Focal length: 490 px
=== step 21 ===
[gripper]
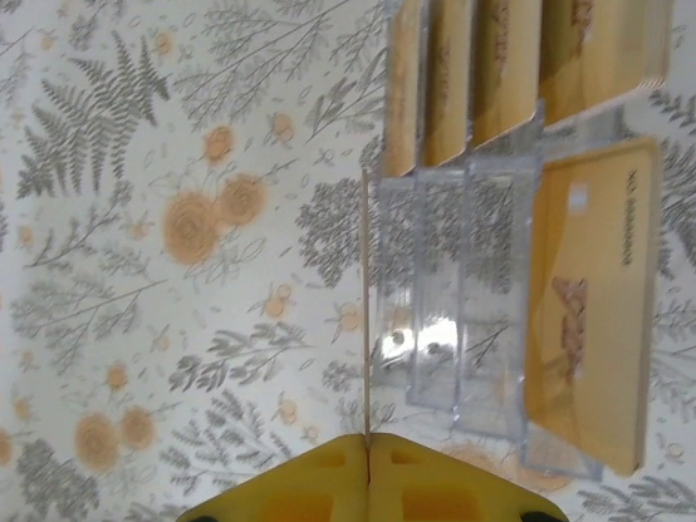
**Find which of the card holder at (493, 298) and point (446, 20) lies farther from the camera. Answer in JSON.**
{"answer": "card holder at (493, 298)"}

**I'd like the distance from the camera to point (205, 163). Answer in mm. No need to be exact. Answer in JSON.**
{"answer_mm": 309}

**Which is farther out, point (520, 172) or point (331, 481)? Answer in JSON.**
{"answer": "point (520, 172)"}

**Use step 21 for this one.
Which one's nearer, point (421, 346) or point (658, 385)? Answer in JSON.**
{"answer": "point (658, 385)"}

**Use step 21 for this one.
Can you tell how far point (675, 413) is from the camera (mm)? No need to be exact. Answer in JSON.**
{"answer_mm": 212}

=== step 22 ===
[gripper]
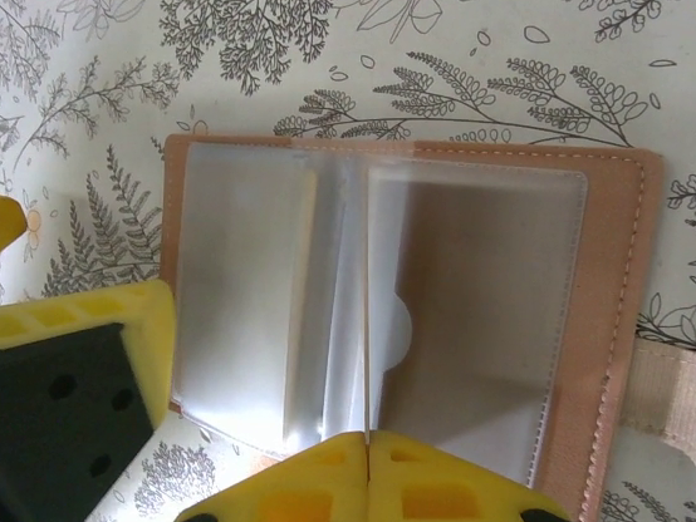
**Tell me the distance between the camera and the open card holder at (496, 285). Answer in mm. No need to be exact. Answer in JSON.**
{"answer_mm": 122}

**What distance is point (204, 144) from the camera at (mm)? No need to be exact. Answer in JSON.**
{"answer_mm": 171}

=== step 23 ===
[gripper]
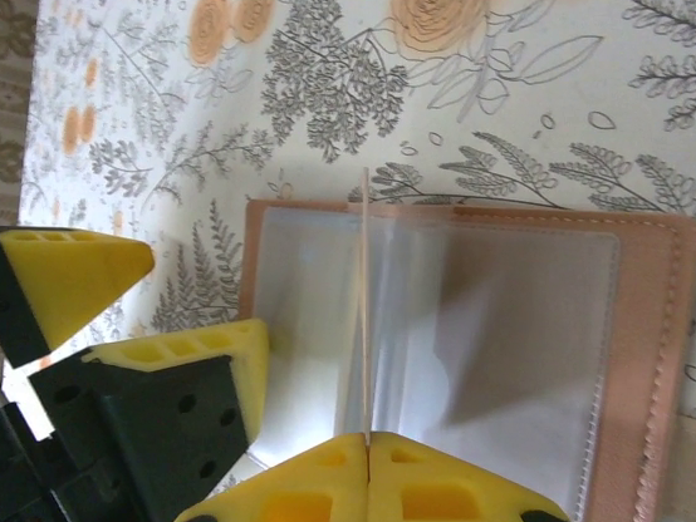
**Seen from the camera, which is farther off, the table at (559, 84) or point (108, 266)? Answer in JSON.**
{"answer": "point (108, 266)"}

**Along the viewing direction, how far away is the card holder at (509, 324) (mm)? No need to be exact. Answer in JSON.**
{"answer_mm": 127}

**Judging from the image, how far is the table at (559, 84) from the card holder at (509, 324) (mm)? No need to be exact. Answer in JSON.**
{"answer_mm": 62}

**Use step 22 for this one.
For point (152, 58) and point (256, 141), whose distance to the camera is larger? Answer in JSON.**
{"answer": "point (152, 58)"}

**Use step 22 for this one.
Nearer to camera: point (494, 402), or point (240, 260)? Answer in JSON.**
{"answer": "point (494, 402)"}

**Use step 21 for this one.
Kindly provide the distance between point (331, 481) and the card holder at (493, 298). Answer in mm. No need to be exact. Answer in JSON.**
{"answer_mm": 187}

